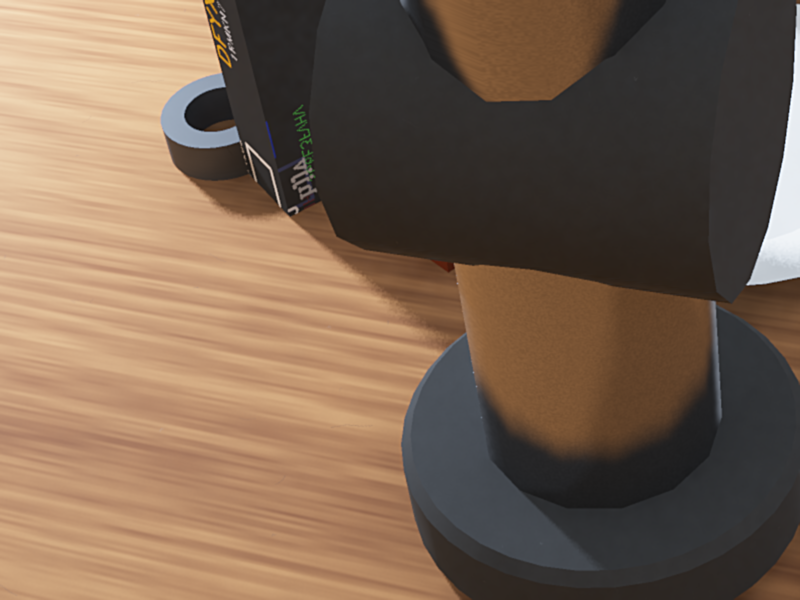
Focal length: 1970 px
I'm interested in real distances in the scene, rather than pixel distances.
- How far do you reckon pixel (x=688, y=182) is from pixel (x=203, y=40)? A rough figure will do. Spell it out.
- Eighteen inches.
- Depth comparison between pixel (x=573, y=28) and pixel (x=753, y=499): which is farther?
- Pixel (x=753, y=499).
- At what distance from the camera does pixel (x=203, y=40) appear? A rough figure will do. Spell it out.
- Thirty-seven inches.
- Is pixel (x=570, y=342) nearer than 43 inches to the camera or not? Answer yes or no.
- Yes.
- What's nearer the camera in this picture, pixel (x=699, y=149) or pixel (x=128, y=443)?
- Pixel (x=699, y=149).
